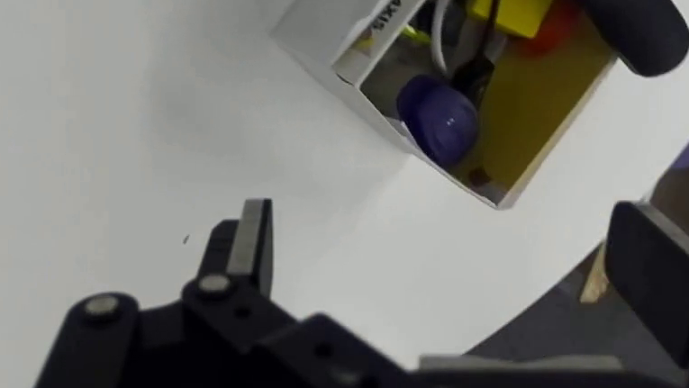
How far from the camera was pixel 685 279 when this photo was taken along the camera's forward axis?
0.132 metres

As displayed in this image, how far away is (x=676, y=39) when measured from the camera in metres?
0.408

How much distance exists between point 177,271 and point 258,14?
189 millimetres

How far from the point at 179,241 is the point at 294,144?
104mm

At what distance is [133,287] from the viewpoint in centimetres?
42.3

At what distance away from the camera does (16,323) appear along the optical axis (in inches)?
15.26

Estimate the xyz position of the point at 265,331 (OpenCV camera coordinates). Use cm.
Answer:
(-1.3, 2.2, 10.1)

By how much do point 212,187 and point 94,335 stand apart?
0.323 metres

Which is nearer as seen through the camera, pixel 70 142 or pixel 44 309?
pixel 70 142

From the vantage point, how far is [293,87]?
41.4 centimetres

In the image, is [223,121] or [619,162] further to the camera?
[619,162]

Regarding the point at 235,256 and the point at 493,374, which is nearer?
the point at 493,374

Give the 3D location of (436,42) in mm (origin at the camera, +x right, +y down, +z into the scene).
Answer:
(61, -102, 409)

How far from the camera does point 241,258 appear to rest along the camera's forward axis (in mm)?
125

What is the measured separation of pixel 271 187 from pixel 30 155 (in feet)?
0.538

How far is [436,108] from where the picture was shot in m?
0.401

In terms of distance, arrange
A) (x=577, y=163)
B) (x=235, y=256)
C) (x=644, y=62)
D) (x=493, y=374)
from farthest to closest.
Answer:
(x=577, y=163)
(x=644, y=62)
(x=235, y=256)
(x=493, y=374)

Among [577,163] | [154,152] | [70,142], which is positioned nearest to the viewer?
[70,142]

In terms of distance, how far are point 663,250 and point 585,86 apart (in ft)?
1.051

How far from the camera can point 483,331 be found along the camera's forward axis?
28.20 inches

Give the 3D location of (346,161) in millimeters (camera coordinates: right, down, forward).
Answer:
(1, -25, 472)

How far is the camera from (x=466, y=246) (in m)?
0.614
